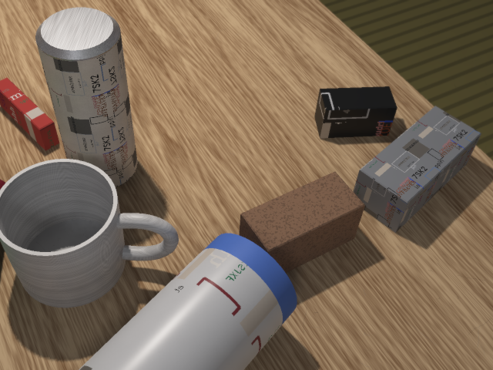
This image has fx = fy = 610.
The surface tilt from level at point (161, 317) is 20 deg.
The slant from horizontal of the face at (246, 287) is 21 deg.
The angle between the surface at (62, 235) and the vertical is 90 deg.
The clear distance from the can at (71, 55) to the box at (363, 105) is 15 centimeters.
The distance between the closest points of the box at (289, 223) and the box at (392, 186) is 2 centimeters.
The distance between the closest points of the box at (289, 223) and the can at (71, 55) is 10 centimeters.
